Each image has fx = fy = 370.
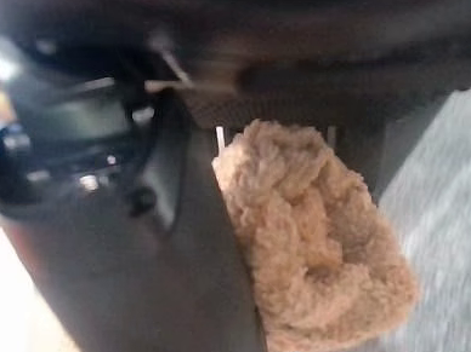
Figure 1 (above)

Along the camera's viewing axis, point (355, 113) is eight centimetres out.
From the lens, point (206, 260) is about seven centimetres away.
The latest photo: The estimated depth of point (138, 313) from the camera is seven centimetres.
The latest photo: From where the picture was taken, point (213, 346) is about seven centimetres away.
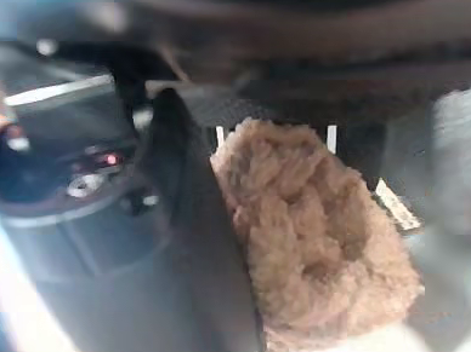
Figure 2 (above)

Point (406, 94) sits six centimetres from the camera.
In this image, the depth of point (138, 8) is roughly five centimetres.
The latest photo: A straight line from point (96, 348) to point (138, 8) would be six centimetres long.
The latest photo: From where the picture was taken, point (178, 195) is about six centimetres away.
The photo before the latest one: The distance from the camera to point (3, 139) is six centimetres.
